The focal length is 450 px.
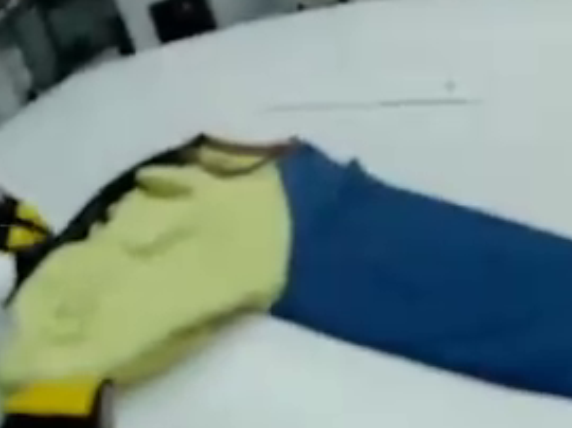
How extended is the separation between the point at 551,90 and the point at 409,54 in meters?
0.25

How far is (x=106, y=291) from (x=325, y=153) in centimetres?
23.8

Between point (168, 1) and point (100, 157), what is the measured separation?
92.11 inches

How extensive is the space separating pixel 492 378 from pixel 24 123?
5.160ft

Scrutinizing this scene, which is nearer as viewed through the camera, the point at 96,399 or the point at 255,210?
the point at 96,399

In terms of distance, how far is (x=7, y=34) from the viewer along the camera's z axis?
4.47 meters

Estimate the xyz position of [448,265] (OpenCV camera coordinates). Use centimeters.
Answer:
(9.9, 3.3, 26.0)

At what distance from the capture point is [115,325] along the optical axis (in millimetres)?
296

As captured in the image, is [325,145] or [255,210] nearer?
[255,210]

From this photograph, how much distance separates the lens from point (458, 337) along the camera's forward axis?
21.8cm

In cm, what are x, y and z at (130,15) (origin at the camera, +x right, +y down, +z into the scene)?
(-128.0, -150.8, 310.0)

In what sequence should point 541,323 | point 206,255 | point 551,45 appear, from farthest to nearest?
point 551,45
point 206,255
point 541,323

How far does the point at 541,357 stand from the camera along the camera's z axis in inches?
7.40

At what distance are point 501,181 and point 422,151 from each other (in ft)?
0.29

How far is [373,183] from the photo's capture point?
0.36m

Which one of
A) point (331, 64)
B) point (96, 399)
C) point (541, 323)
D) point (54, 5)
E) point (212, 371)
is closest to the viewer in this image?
point (96, 399)

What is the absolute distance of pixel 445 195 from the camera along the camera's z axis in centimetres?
31.8

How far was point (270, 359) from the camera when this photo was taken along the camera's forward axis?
0.26m

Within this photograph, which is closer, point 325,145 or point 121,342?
point 121,342

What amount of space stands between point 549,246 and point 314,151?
24.8 cm

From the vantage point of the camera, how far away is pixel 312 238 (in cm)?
33.0

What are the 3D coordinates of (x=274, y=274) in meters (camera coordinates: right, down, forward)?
(-0.008, 0.042, 0.304)

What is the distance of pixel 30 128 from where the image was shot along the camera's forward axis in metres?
1.20
